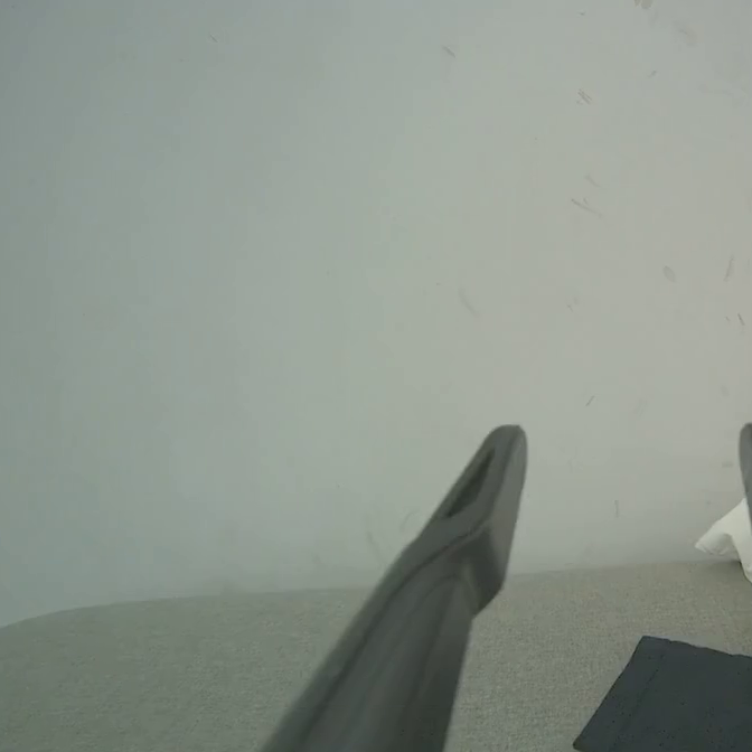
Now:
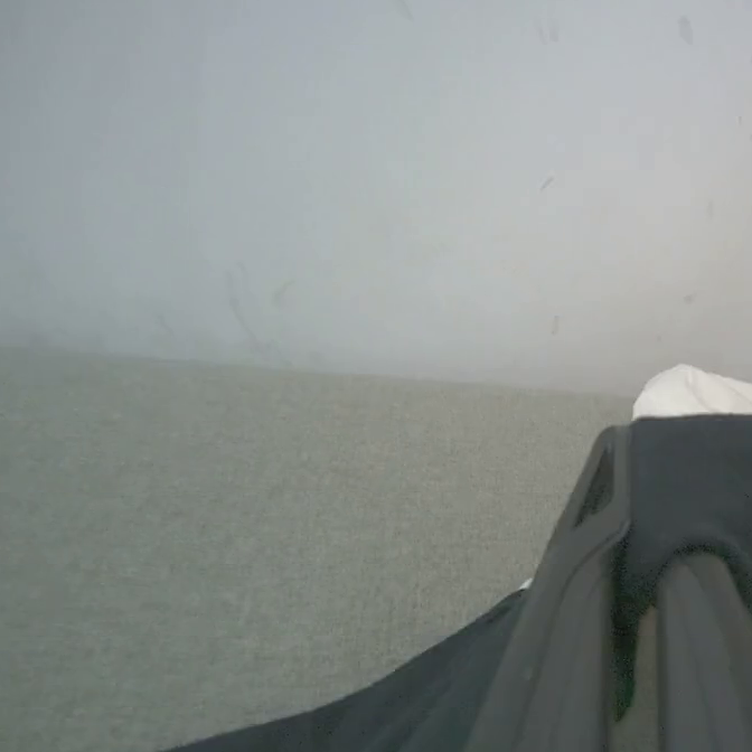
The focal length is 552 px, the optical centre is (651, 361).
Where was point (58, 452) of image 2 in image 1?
[249, 669]
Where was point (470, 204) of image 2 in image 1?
[532, 422]
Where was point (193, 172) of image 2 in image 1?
[332, 443]
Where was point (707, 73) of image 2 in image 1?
[693, 285]
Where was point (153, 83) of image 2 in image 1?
[304, 387]
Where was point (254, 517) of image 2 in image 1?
hidden
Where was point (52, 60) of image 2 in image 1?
[237, 385]
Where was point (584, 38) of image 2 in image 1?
[595, 286]
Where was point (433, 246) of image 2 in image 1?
hidden
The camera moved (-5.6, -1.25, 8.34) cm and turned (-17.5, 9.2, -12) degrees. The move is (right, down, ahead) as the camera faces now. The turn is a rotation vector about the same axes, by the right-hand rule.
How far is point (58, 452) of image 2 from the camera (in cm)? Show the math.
Match in image 1: (249, 669)
Lens distortion: too large to triangulate
Depth by eye ≈ 25.1 cm
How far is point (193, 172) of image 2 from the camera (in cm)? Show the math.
Match in image 1: (332, 443)
Lens distortion: too large to triangulate
Depth by eye ≈ 38.6 cm
